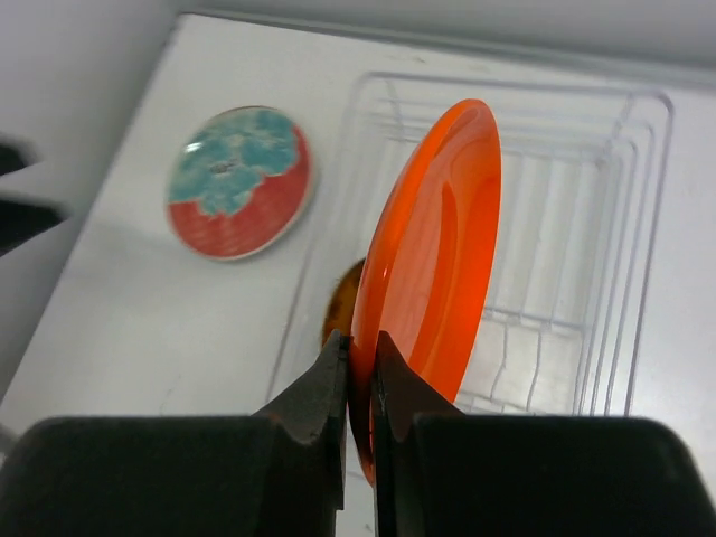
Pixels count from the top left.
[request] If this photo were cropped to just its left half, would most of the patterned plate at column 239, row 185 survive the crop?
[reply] yes
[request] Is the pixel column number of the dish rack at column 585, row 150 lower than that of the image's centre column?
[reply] no
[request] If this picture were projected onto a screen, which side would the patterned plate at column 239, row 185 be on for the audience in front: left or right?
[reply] left
